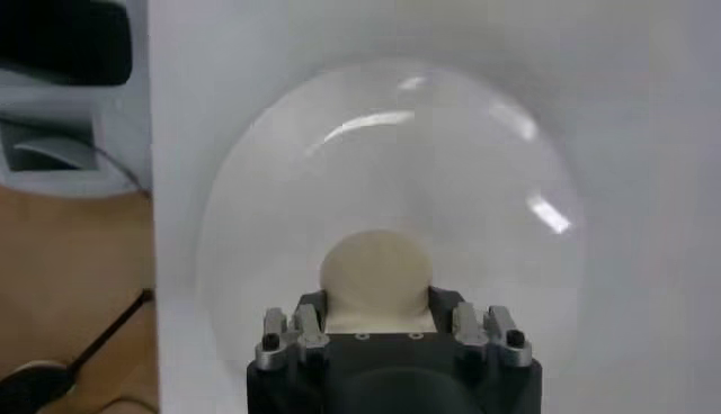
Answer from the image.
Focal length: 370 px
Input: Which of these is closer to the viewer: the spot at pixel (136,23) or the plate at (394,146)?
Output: The plate at (394,146)
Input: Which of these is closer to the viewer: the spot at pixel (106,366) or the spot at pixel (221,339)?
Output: The spot at pixel (221,339)
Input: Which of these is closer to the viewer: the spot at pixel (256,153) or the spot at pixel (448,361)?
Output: The spot at pixel (448,361)
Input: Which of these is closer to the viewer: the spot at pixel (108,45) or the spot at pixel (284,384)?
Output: The spot at pixel (284,384)
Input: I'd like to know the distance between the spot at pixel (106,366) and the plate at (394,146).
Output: 114cm
